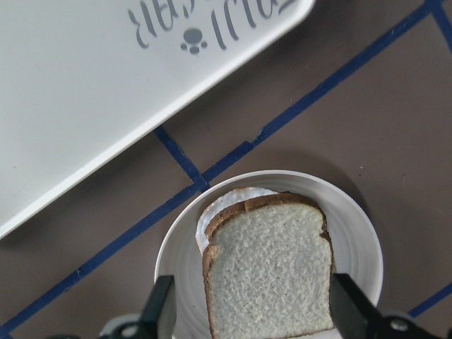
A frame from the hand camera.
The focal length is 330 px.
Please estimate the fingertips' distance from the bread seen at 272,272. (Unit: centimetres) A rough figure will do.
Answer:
About 10cm.
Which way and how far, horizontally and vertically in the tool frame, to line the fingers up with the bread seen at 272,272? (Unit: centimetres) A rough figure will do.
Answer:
2cm to the right, 3cm down.
